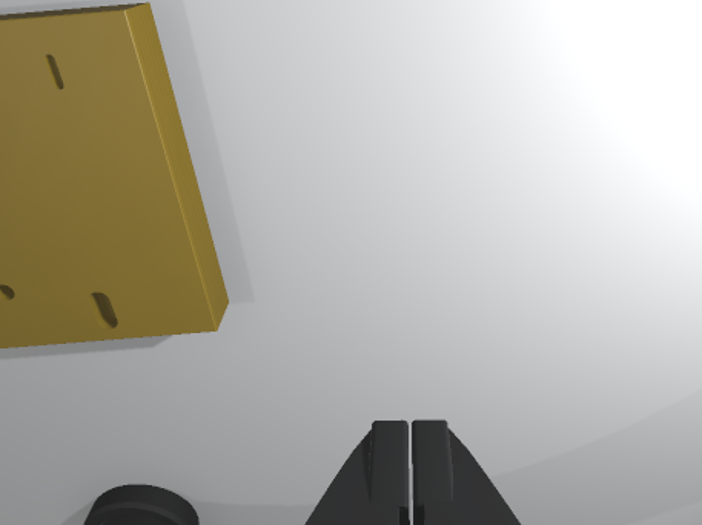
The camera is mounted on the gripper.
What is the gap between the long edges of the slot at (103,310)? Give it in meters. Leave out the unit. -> 0.012
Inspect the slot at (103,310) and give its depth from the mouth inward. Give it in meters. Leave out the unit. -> 0.009
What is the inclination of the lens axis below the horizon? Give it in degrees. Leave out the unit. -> 59
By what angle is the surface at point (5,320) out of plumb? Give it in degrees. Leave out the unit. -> 90
